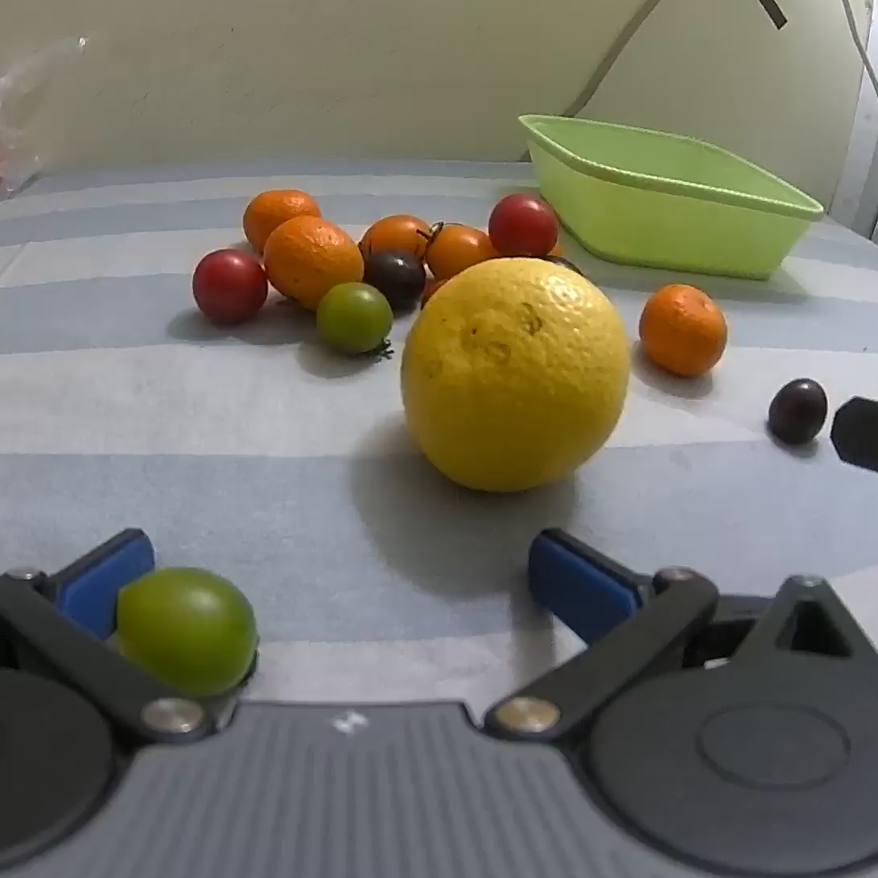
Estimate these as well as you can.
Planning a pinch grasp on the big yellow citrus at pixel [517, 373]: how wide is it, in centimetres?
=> It's about 6 centimetres across.
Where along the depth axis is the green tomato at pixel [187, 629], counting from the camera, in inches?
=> Looks like 4 inches.
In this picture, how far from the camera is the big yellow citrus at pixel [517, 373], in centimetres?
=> Depth: 13 centimetres.
